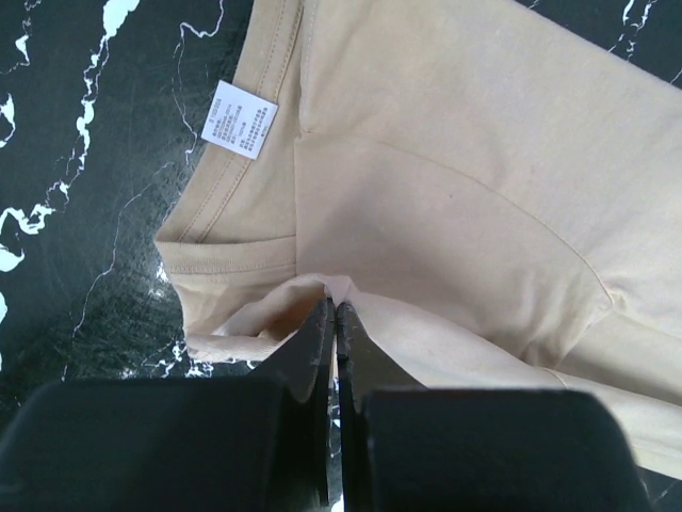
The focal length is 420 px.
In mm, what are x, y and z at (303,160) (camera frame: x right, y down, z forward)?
(-21, -53, 222)

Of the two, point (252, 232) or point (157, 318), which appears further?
point (157, 318)

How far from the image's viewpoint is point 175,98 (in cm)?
21.7

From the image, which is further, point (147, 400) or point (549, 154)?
point (549, 154)

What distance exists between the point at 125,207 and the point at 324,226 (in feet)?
0.38

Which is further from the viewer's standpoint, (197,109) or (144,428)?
(197,109)

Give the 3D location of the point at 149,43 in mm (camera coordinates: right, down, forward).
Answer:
(-98, -110, 209)

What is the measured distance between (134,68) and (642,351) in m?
0.34

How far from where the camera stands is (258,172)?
223mm

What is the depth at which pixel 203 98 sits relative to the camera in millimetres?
218

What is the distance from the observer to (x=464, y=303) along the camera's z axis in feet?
0.82

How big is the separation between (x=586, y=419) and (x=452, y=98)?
0.21 meters

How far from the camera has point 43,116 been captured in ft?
0.72

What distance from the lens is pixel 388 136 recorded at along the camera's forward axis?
0.715 feet

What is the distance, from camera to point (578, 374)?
26.5cm

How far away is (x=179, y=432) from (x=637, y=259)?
0.938ft

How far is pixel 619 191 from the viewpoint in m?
0.23

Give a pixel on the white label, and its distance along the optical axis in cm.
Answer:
[240, 120], 21.5 cm
